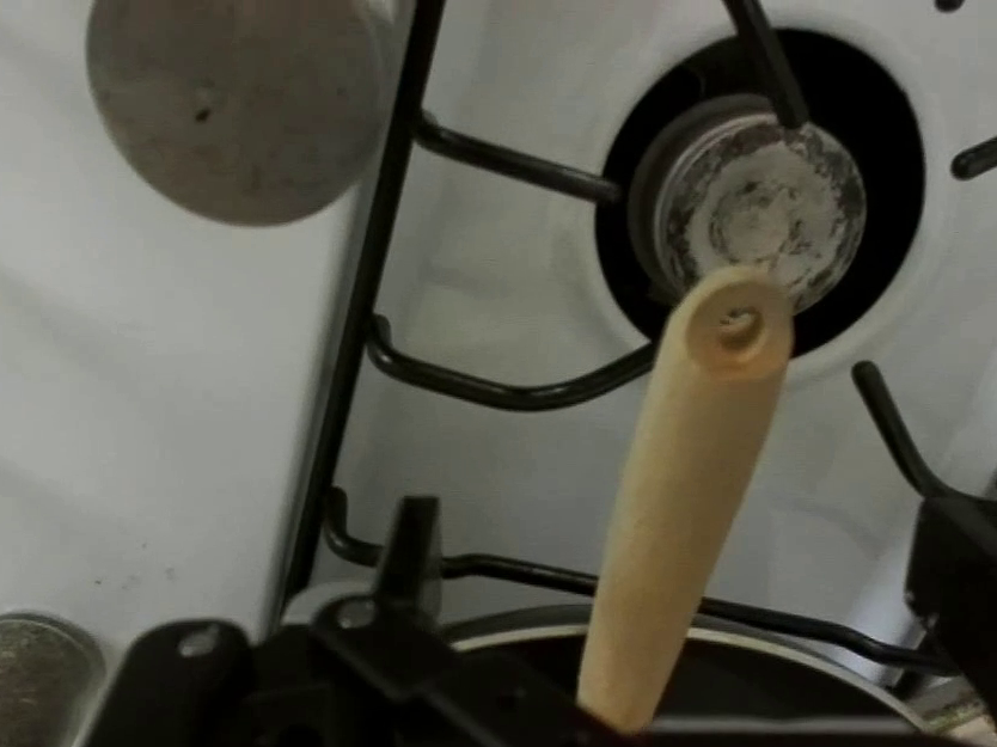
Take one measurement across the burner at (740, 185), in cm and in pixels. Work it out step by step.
Physical size ≈ 9.8 cm
Endpoints: (603, 171), (922, 205)
Apparent size = √((922 − 603)² + (205 − 171)²) = 321 px
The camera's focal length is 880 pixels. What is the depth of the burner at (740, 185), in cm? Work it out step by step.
Depth = focal length × physical size / apparent size = 880 × 9.8 / 321 = 26.9 cm
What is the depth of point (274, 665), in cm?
11.2
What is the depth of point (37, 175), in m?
0.221
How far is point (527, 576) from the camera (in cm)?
26.8
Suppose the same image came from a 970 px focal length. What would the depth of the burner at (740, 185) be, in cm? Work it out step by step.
Depth = focal length × physical size / apparent size = 970 × 9.8 / 321 = 29.6 cm
